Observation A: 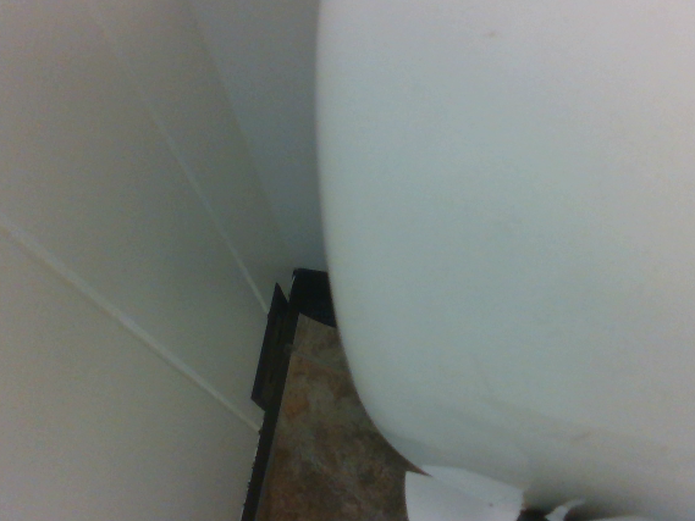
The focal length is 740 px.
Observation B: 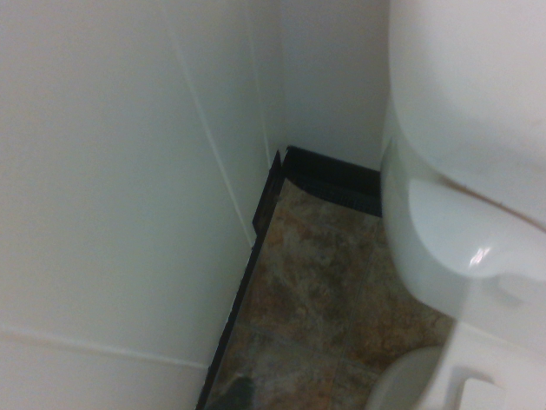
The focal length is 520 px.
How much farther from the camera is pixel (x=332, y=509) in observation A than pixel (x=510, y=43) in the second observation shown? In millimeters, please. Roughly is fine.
819 mm
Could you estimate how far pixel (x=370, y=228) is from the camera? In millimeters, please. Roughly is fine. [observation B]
approx. 1137 mm
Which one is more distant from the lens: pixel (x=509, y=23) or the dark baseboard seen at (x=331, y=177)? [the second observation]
the dark baseboard seen at (x=331, y=177)
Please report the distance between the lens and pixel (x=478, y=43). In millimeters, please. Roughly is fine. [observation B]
approx. 195 mm
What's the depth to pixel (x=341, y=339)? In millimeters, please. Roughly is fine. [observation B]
approx. 1050 mm
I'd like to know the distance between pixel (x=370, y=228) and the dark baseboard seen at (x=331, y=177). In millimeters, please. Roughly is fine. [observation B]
approx. 138 mm
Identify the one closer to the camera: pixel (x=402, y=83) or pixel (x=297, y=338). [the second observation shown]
pixel (x=402, y=83)
